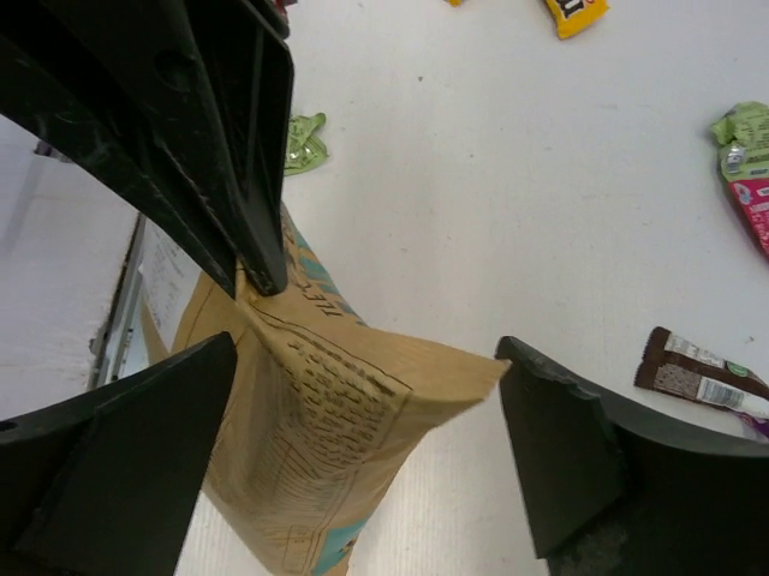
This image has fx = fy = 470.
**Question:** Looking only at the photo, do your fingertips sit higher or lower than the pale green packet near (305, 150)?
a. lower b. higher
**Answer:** a. lower

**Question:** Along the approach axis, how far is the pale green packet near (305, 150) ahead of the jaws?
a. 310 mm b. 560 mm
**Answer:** a. 310 mm

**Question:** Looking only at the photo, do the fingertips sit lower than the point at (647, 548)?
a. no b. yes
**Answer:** a. no

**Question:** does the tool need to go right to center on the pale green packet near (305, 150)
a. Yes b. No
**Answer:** b. No

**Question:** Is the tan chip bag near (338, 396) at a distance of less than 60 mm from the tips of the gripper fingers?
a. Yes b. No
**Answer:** a. Yes

